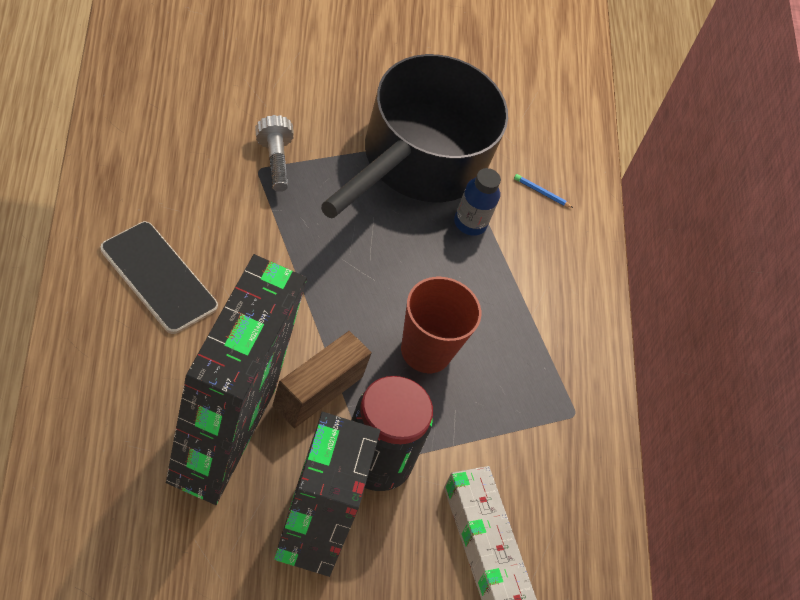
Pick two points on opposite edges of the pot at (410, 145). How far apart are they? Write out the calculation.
Physical size ~ 14.9 cm
Opposite edges: (368, 126), (475, 176)
Size in the image = sqrt((475 - 368)**2 + (176 - 126)**2) = 118 px
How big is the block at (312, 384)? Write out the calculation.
Physical size ~ 12.3 cm
Opposite edges: (278, 411), (364, 346)
Size in the image = sqrt((364 - 278)**2 + (411 - 346)**2) = 108 px
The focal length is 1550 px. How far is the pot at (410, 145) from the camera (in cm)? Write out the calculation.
Distance = focal length * physical size / size in the image = 1550 * 14.9 / 118 = 195.7 cm
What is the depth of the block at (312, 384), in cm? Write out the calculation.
Distance = focal length * physical size / size in the image = 1550 * 12.3 / 108 = 176.5 cm
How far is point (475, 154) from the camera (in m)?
1.924
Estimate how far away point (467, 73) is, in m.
2.017
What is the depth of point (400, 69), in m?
1.996
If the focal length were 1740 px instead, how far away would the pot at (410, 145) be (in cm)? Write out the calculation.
Distance = focal length * physical size / size in the image = 1740 * 14.9 / 118 = 219.7 cm
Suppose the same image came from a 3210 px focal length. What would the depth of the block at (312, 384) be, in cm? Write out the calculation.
Distance = focal length * physical size / size in the image = 3210 * 12.3 / 108 = 365.6 cm
